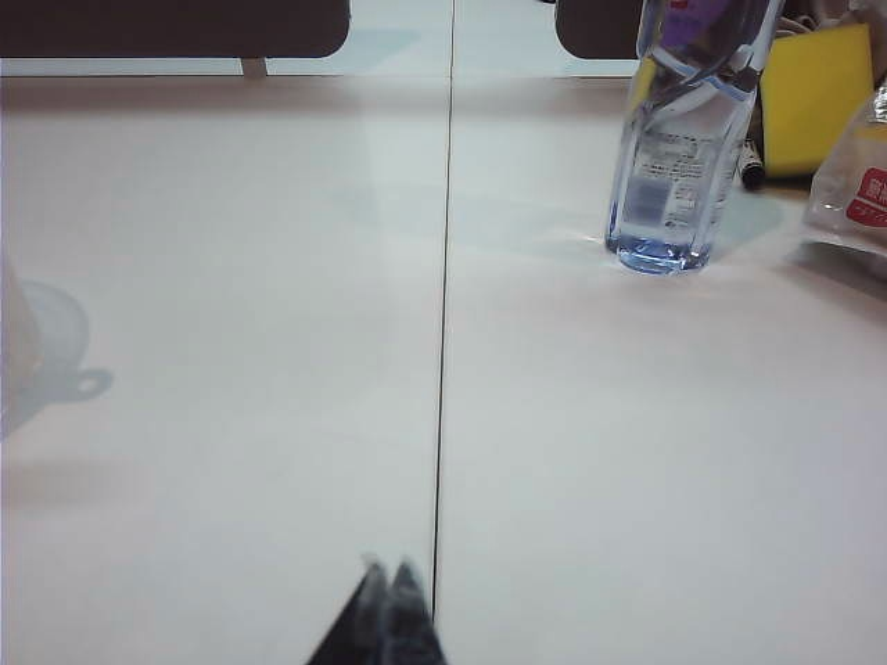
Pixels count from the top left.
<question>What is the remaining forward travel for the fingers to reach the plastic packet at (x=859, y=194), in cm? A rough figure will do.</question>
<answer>28</answer>
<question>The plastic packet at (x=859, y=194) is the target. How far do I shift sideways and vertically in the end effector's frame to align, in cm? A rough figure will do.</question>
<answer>right 23; down 4</answer>
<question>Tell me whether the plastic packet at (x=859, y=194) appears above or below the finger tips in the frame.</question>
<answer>above</answer>
